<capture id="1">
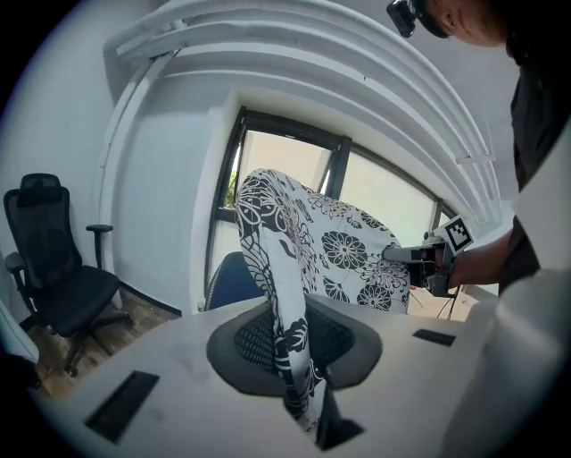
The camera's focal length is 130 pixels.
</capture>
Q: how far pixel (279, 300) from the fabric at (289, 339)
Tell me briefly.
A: Around 0.032 meters, point to point.
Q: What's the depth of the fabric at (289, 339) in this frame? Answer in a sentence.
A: Its depth is about 0.081 meters.
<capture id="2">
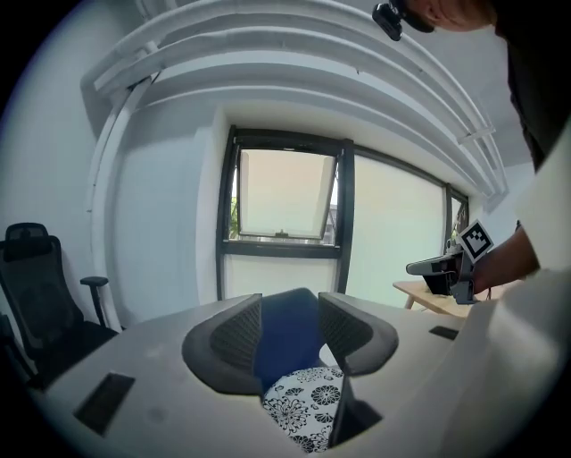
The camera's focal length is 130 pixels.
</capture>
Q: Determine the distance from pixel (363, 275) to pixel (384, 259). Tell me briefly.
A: Just about 0.264 meters.
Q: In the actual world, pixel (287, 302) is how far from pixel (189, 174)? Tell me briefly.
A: Roughly 0.728 meters.
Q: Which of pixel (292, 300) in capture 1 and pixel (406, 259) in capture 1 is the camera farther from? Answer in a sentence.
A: Pixel (406, 259) in capture 1 is the farther one.
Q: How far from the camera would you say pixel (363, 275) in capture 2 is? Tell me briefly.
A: 1.019 meters from the camera.
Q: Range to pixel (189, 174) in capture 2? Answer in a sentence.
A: I'd estimate 0.561 meters.
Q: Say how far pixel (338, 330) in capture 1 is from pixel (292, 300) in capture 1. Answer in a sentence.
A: They're about 0.038 meters apart.
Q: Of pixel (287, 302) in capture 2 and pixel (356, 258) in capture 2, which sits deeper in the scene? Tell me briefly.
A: pixel (356, 258) in capture 2
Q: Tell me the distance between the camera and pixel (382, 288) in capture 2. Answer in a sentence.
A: That's 1.053 meters.
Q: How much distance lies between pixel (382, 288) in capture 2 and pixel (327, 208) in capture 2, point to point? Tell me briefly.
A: Somewhere around 0.930 meters.
